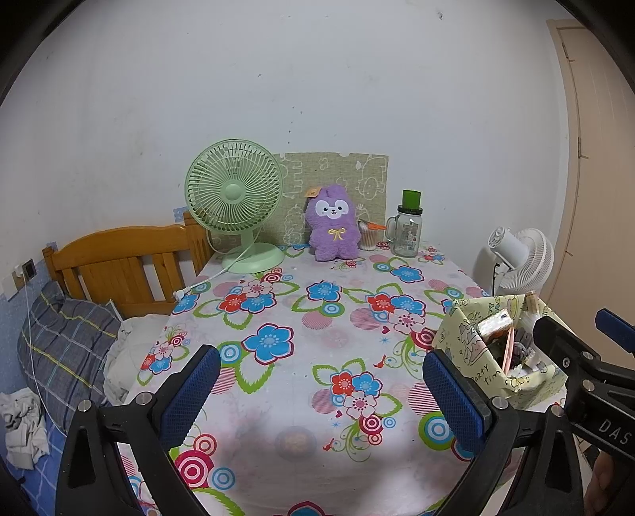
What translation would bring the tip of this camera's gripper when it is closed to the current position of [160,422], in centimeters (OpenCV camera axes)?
(-5.1, 1.2, -7.5)

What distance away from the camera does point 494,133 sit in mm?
618

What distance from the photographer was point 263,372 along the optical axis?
321 millimetres

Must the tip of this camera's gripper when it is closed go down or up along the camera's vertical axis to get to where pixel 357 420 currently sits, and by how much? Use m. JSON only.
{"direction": "down", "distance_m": 0.135}

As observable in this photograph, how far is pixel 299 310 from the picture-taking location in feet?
1.498

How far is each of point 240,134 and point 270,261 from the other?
38.8 centimetres

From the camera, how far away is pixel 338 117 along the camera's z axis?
600 millimetres

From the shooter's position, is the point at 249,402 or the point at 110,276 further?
the point at 110,276

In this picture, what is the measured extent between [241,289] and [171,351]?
0.718 feet

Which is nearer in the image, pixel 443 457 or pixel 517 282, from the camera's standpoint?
pixel 443 457

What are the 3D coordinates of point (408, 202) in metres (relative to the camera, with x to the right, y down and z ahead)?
(0.240, -0.203, 0.610)

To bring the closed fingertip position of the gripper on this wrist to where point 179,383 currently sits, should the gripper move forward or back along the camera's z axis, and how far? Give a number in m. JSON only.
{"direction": "back", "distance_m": 0.055}

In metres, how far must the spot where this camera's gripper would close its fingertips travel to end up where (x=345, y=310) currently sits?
0.326

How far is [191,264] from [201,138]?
1.357 ft

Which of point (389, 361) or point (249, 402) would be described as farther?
point (389, 361)

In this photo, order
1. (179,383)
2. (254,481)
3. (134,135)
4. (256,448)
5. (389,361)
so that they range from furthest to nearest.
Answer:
(134,135)
(389,361)
(256,448)
(254,481)
(179,383)

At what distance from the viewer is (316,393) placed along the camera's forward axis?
0.958 ft

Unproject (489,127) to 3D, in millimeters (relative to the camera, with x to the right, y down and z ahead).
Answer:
(624, -553, 606)

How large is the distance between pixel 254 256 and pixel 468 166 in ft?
2.548

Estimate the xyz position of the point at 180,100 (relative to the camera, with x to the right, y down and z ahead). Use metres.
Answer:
(-0.422, -0.537, 0.502)

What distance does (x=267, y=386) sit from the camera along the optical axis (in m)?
0.300

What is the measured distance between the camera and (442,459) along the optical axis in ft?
0.624

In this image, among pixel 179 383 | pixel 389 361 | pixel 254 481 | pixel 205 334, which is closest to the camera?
pixel 179 383

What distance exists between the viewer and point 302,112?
58.3 cm

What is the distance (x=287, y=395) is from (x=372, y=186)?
0.638m

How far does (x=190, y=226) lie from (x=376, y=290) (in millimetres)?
560

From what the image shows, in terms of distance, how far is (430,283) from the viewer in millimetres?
534
